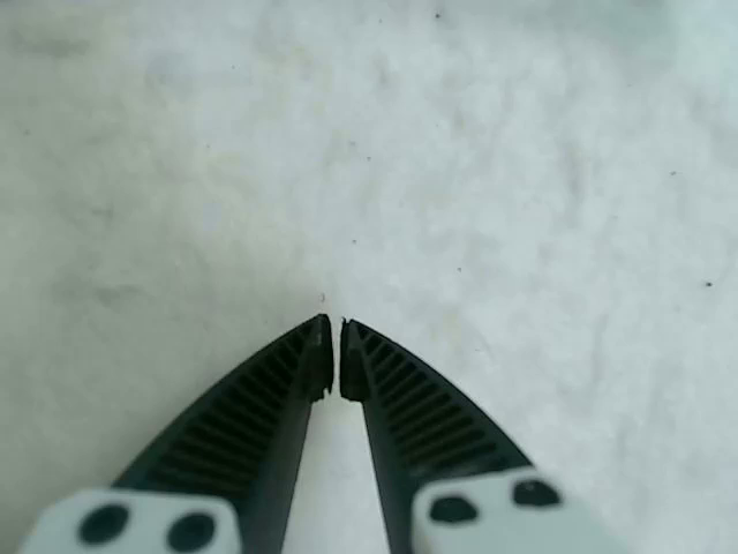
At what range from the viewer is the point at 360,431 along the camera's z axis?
17.6 centimetres

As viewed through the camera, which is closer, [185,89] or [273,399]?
[273,399]

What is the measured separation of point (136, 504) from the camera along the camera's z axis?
7.5 cm

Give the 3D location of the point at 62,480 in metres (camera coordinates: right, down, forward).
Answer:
(-0.095, 0.061, 0.155)

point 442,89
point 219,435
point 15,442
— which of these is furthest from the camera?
point 442,89

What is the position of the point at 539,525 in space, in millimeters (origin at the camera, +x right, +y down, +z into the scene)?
(22, 35, 74)

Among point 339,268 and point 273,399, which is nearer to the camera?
point 273,399

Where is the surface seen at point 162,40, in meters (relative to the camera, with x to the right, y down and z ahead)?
(-0.072, -0.078, 0.173)

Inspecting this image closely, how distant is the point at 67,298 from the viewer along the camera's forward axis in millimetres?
161

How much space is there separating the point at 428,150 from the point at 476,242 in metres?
0.038

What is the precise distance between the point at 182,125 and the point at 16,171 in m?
0.052

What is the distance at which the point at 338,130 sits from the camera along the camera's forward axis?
18.3cm

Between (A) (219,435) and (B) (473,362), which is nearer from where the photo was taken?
(A) (219,435)

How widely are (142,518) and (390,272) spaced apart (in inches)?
4.72

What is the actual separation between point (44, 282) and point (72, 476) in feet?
0.194

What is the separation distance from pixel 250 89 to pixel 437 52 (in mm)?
70

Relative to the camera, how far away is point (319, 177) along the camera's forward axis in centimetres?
18.0

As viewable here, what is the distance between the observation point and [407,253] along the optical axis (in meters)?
0.184

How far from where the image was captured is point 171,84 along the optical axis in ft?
0.564

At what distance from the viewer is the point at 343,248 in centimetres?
17.9

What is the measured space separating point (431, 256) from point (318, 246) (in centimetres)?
4.0

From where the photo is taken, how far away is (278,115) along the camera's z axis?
179 mm

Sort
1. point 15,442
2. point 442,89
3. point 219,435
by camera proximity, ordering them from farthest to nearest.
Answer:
point 442,89 → point 15,442 → point 219,435
